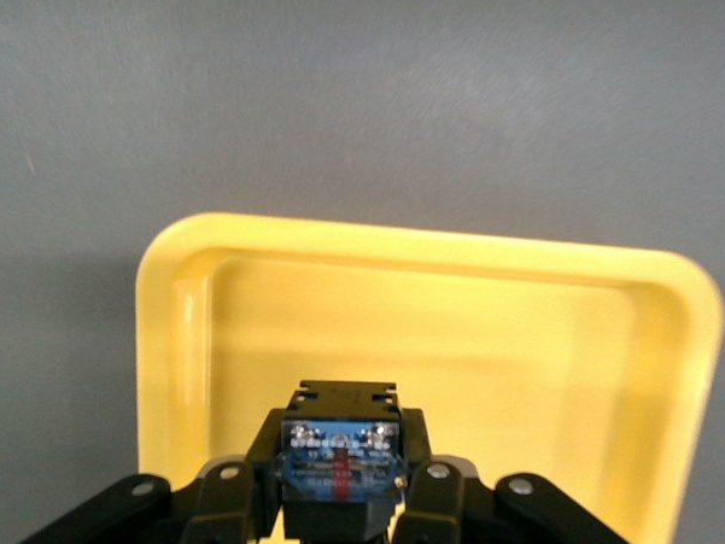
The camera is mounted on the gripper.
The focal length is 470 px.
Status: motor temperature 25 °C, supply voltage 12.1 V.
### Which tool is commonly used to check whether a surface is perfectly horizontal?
A spirit level

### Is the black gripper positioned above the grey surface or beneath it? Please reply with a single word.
Above

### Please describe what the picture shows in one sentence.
The picture shows a black robotic gripper with a small exposed circuit board in front of an empty, shallow yellow tray on a plain grey surface.

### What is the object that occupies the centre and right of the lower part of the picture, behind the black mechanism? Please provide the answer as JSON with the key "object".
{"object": "yellow tray"}

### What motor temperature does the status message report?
25 °C

### How far does the camera sit from the spot at pixel (97, 316)? [cm] Roughly is fine. Digits only.
24

